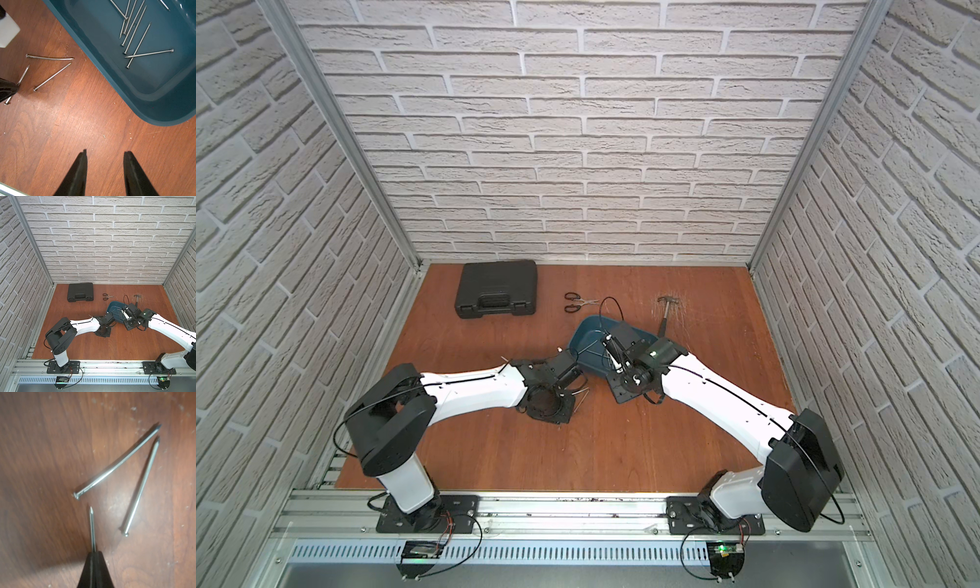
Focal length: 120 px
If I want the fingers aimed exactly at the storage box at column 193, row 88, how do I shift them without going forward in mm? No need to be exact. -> right: 112mm, then up: 17mm
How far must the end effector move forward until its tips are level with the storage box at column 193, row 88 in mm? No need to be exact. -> 87mm
